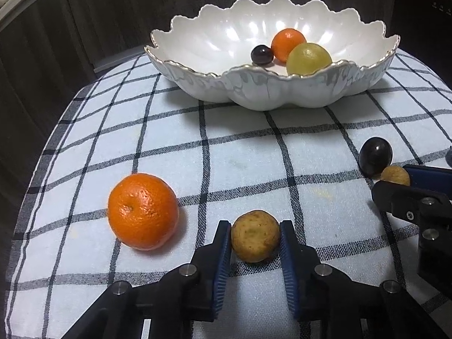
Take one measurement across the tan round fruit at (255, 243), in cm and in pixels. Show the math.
True size: about 2.9 cm
Edges: (255, 209), (255, 264)
Size in the image = 264 - 209 = 55 px
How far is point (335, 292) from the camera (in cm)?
6.4
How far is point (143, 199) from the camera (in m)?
0.11
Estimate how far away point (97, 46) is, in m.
0.49
